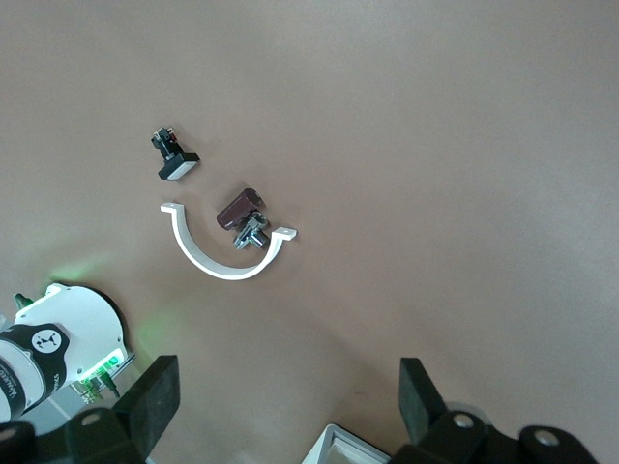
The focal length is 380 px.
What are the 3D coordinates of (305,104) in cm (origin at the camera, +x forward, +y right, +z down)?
(45.0, -0.9, -15.8)

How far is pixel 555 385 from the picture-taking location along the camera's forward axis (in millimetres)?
480

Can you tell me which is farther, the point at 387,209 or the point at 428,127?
the point at 387,209

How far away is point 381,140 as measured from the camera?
0.44 m

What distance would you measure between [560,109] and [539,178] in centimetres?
7.2

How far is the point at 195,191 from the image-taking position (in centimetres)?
53.2

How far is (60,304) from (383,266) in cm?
53.9

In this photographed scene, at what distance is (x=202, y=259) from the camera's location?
55.4 cm

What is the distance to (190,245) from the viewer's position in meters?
0.55

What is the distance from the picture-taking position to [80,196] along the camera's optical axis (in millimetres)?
592

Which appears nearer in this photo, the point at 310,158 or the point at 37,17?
the point at 310,158

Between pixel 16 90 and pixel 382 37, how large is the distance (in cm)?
54.2

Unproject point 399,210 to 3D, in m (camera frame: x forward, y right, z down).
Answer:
(0.461, 0.107, -0.032)

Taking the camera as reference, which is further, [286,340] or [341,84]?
[286,340]

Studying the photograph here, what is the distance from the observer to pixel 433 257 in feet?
1.54

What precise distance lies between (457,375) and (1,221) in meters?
0.80

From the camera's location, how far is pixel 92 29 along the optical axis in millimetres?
494
